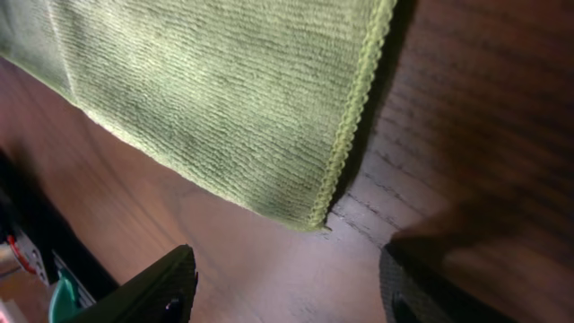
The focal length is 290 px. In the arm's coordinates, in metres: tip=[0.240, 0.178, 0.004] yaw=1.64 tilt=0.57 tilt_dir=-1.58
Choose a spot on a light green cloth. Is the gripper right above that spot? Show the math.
Light green cloth: at (224, 82)
Going straight down, the gripper lands at: (312, 234)
Gap right in the image ≈ -0.037 m
Gap up in the image ≈ 0.055 m
Image right, in the arm's axes = (cos(yaw), sin(yaw)) = (cos(1.64), sin(1.64)) = (-0.069, 0.998)
Image up, in the arm's axes = (-sin(yaw), cos(yaw)) = (-0.998, -0.069)
Move = gap right * image right + gap up * image up = -0.037 * (-0.069, 0.998) + 0.055 * (-0.998, -0.069) = (-0.052, -0.041) m
New position = tip + move = (0.240, 0.178) + (-0.052, -0.041) = (0.188, 0.137) m
Length of the move = sqrt((-0.052)^2 + (-0.041)^2) = 0.066 m
Lined up (within 0.02 m)? 0.066 >= 0.02, so no
